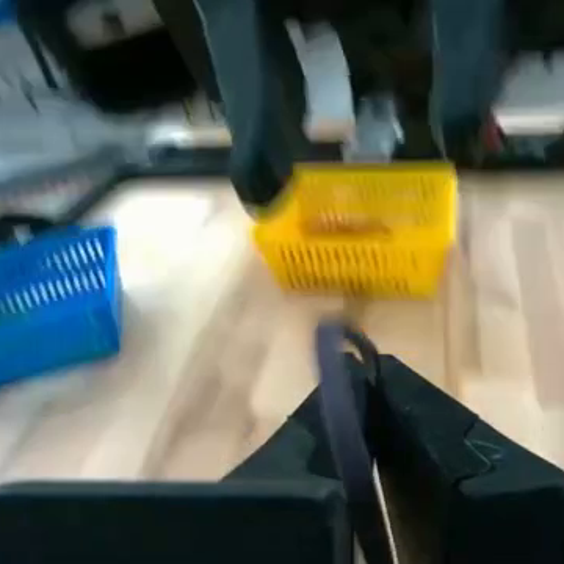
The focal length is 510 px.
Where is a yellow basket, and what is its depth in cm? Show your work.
Position in the image: (368, 248)
Opposite edges: (254, 229), (455, 229)
Size in the image = 455 - 254 = 201 px
True size ≈ 15.4 cm
Depth = focal length · true size / size in the image = 510 · 15.4 / 201 = 39.1 cm
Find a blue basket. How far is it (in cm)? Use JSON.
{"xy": [13, 339], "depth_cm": 33.4}
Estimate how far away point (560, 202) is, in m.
0.47
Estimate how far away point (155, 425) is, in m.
0.32
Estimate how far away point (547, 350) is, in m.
0.33
